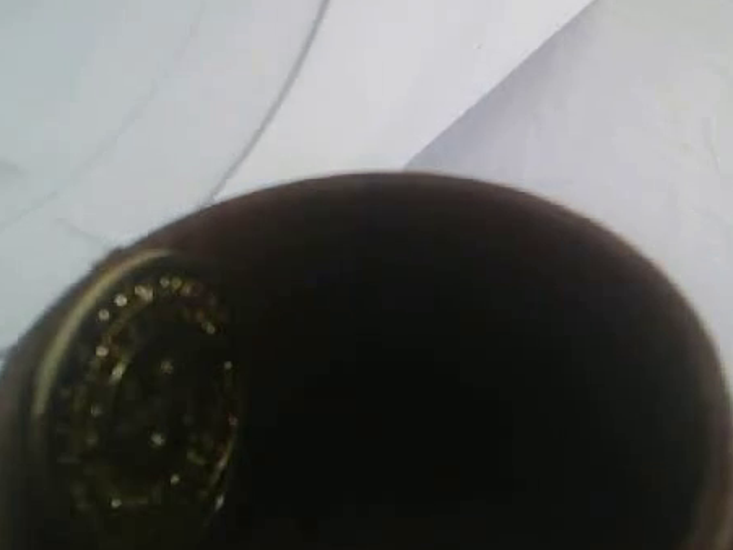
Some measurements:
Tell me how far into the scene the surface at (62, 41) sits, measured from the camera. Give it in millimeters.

About 299 mm.

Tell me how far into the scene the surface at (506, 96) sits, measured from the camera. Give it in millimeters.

About 977 mm.

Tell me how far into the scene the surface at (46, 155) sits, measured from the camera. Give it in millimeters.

About 320 mm.

